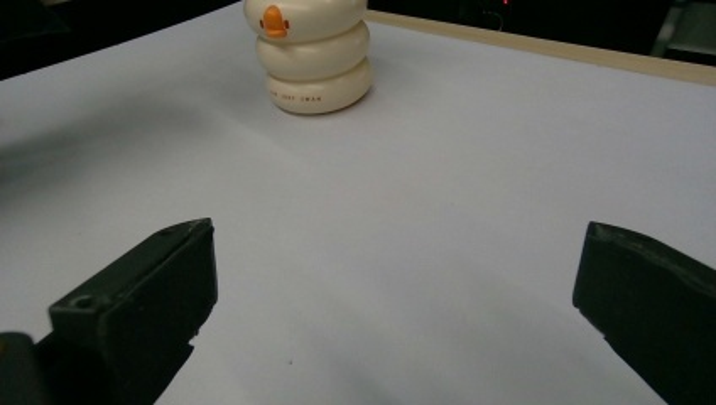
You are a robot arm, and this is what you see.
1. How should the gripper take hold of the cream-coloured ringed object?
Close the jaws gently around its rounded sides and keep it upright while lifting.
2. Which object, the point at pixel x=314, y=51 or point x=551, y=188, has more distance to the camera? Reply in plain English.
As for the point at pixel x=314, y=51 and point x=551, y=188, the farther away is the point at pixel x=314, y=51.
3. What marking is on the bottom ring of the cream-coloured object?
A line of small dark lettering
4. What's the camera's distance to point x=281, y=272? Reply in plain English.
Point x=281, y=272 has a depth from the camera of 8.3 in.
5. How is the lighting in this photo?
It is rather dim, with soft shadows on the white tabletop and a very dark background.
